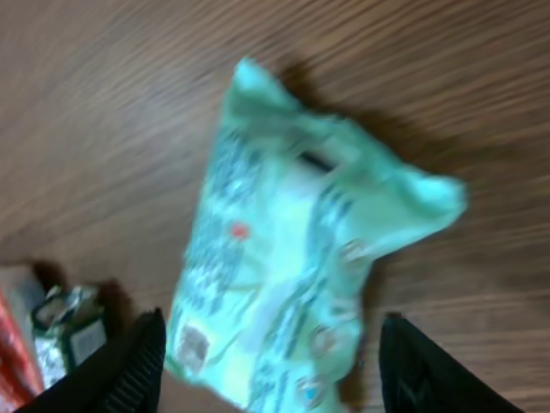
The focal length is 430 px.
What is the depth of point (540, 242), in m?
0.122
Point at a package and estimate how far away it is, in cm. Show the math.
Location: (68, 319)
Opposite edges: (35, 340), (104, 329)
Span in the image = √((104 - 35)² + (340 - 329)²) = 70 px
Physical span ≈ 3.2 cm
Depth = focal length · physical span / span in the image = 430 · 3.2 / 70 = 19.7 cm
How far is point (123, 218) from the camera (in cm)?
20.2
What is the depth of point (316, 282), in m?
0.124
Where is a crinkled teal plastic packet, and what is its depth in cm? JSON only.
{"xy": [315, 201], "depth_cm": 11.6}
